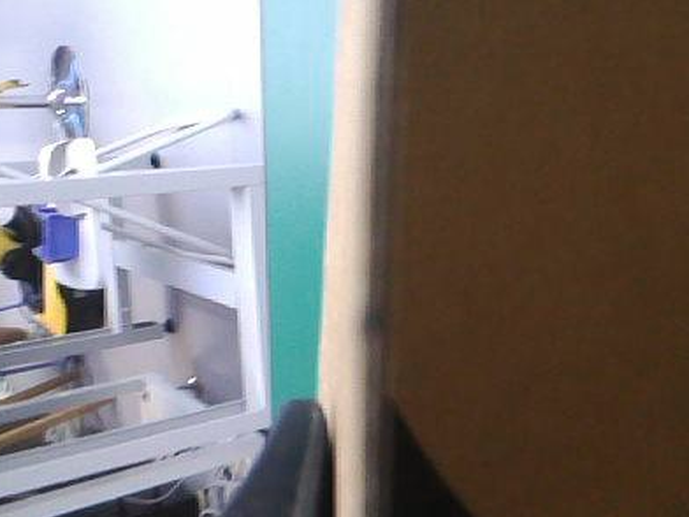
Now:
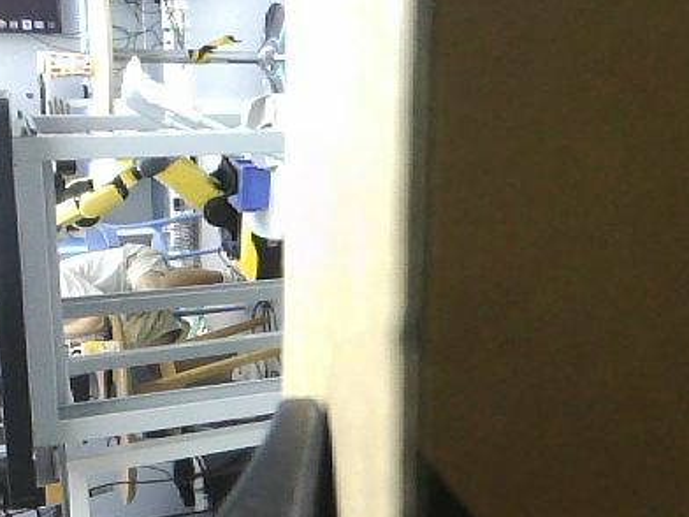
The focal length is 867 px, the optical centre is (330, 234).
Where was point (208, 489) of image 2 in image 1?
out of view
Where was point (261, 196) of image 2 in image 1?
[69, 245]
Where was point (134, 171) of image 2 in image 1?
out of view
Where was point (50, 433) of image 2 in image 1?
out of view
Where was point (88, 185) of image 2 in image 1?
out of view
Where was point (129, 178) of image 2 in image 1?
out of view
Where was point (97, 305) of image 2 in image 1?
out of view
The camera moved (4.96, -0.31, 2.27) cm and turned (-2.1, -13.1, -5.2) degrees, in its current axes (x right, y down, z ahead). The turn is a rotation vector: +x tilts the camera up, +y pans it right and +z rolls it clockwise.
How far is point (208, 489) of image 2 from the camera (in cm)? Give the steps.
In image 1: out of view, so can't triangulate
Estimated depth ≈ 332.3 cm
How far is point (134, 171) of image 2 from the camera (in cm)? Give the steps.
In image 1: out of view, so can't triangulate
Estimated depth ≈ 535.8 cm
